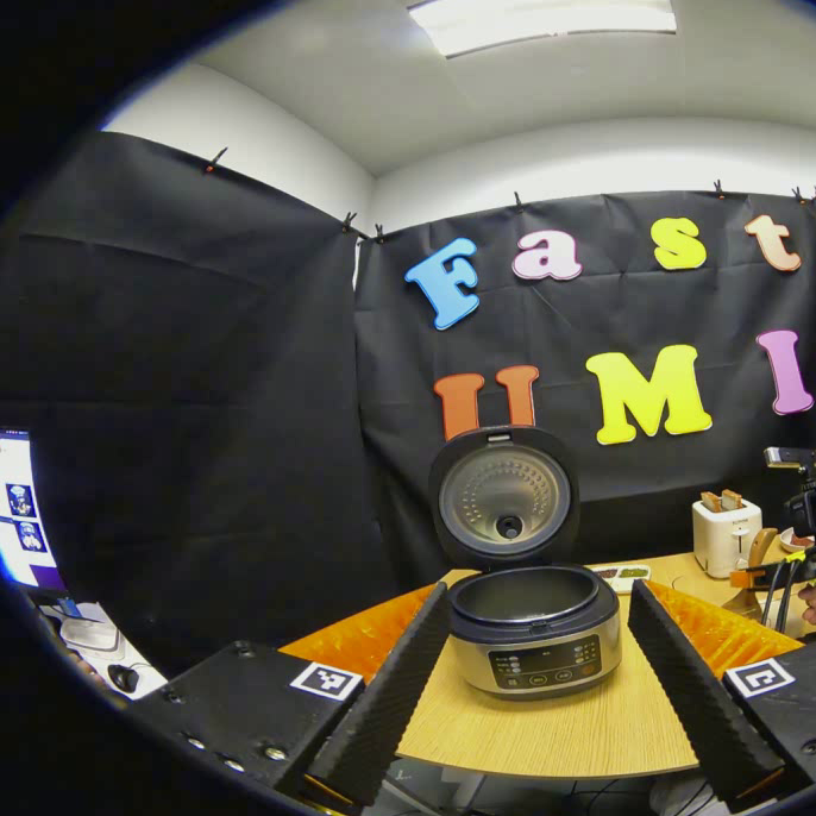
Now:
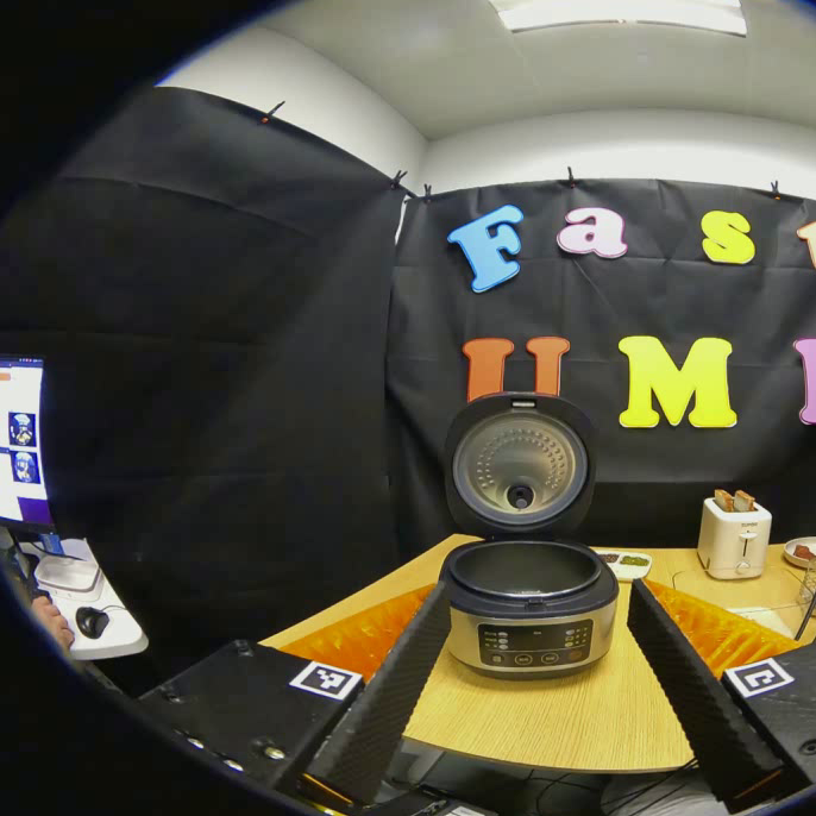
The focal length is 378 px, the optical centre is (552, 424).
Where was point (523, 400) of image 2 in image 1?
[498, 434]
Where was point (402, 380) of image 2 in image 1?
[378, 425]
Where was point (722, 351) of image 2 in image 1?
[688, 356]
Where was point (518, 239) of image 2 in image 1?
[473, 271]
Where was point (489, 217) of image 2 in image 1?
[443, 251]
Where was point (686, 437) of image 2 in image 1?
[665, 445]
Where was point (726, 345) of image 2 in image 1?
[690, 350]
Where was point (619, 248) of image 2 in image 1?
[573, 268]
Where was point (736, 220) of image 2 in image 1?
[684, 225]
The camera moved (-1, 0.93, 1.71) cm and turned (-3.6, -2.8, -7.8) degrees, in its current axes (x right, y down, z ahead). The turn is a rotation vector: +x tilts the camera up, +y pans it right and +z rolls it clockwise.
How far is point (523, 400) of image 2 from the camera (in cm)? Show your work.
In image 1: (498, 434)
Lens distortion: small
Corrected for the turn = (498, 434) rotated by (3.6, 2.8, 7.8) degrees = (517, 404)
Parallax in x = 517 - 523 = -6 px, too small to triangulate
Estimated depth ≈ 49.6 cm
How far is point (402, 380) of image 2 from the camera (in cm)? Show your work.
In image 1: (378, 425)
Lens distortion: too large to triangulate
Estimated depth ≈ 106.8 cm
